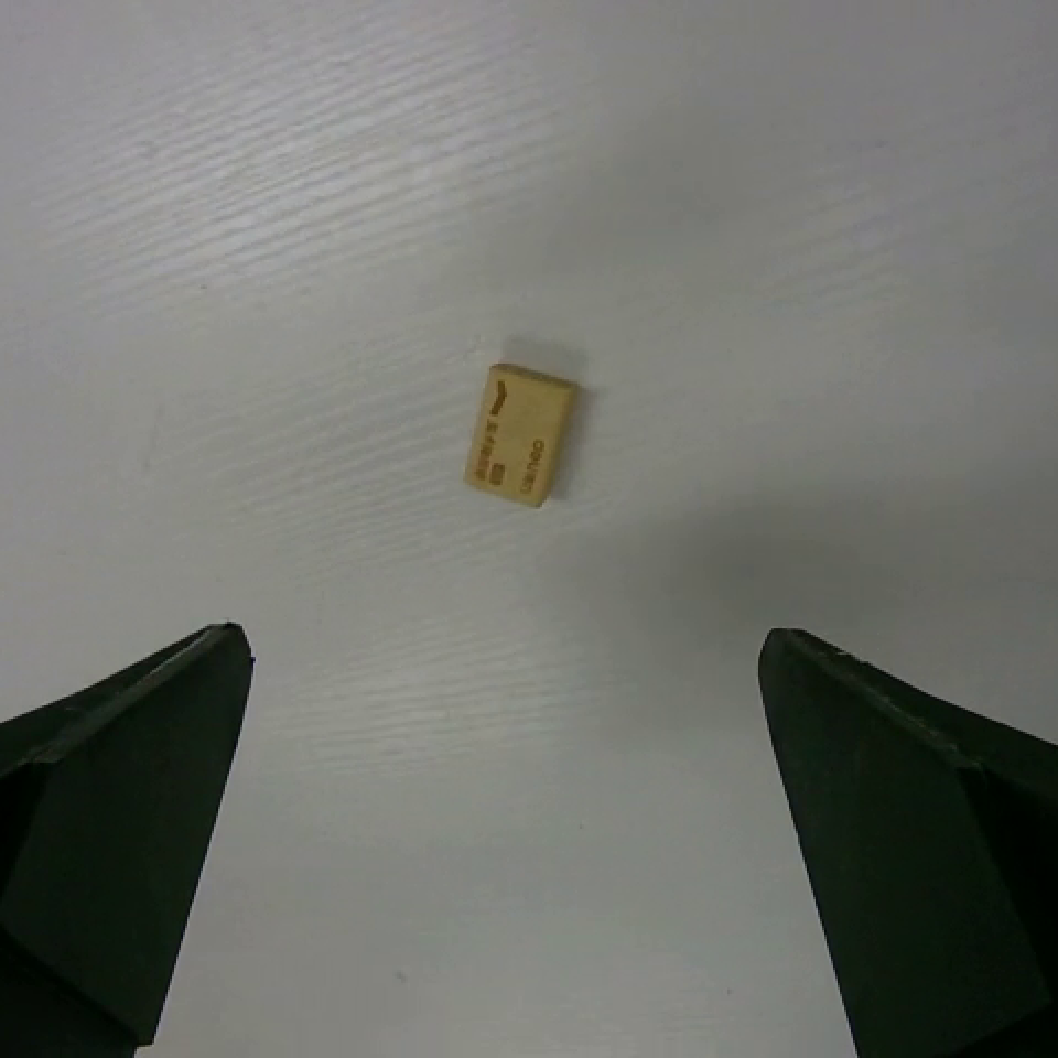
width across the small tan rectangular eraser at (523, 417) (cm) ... 2.2
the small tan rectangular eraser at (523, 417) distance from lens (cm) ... 21.9
